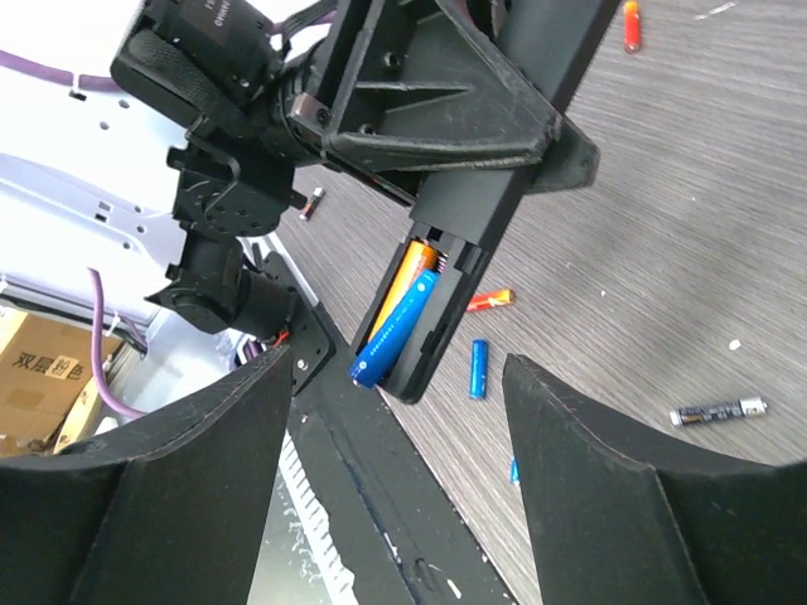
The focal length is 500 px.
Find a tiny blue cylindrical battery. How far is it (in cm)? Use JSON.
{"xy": [477, 387], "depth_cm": 34.4}
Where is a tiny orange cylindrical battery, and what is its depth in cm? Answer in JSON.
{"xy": [634, 32], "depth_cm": 36.6}
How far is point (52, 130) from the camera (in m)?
0.267
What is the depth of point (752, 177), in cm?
28.4
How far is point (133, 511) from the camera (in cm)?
6.2
